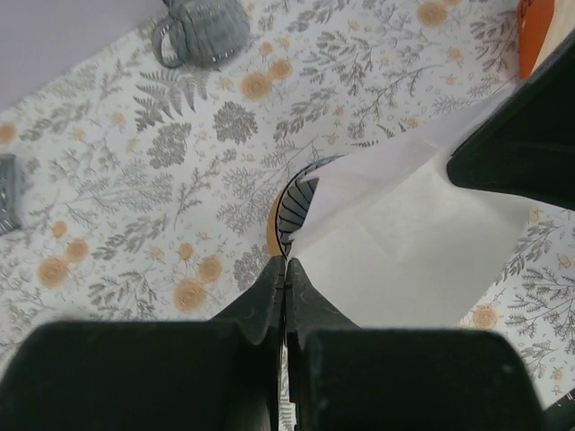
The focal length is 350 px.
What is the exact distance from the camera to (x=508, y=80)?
0.46m

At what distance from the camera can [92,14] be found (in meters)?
0.45

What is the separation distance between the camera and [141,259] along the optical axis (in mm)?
442

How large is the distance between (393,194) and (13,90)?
1.803 ft

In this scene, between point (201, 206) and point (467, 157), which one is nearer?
point (467, 157)

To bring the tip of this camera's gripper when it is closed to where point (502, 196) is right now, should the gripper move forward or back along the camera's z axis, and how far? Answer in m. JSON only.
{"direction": "forward", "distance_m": 0.019}

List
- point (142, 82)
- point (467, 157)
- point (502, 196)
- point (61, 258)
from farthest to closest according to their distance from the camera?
1. point (142, 82)
2. point (61, 258)
3. point (502, 196)
4. point (467, 157)

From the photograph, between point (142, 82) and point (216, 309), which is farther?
point (142, 82)

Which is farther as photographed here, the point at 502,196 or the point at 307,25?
the point at 307,25

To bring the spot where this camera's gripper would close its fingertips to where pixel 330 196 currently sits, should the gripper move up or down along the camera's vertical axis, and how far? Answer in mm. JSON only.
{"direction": "up", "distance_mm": 31}

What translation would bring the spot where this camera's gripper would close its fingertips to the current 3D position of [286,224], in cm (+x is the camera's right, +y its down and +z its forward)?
(0.0, -1.5, 12.3)

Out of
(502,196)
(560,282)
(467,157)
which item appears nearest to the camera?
(467,157)

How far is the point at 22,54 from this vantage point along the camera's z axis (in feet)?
1.45

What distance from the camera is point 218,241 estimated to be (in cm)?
44.0

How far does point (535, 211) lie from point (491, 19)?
10.58 inches

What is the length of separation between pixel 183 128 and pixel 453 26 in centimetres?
39.3

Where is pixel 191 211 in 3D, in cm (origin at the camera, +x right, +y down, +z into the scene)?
(-12.4, -0.9, 44.9)

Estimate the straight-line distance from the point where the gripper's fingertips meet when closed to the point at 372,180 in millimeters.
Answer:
62

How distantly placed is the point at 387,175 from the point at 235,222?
0.978ft

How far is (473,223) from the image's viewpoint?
0.18 metres

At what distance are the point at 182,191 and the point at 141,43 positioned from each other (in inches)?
9.06

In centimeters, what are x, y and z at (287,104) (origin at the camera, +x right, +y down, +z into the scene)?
(-0.2, -15.2, 46.7)

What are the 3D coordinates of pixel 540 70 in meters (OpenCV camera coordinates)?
(0.080, -0.047, 0.111)

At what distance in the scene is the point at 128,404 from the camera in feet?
0.10

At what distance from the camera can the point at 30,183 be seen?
0.47 metres

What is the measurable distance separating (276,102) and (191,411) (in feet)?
1.55

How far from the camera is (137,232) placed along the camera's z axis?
1.469ft
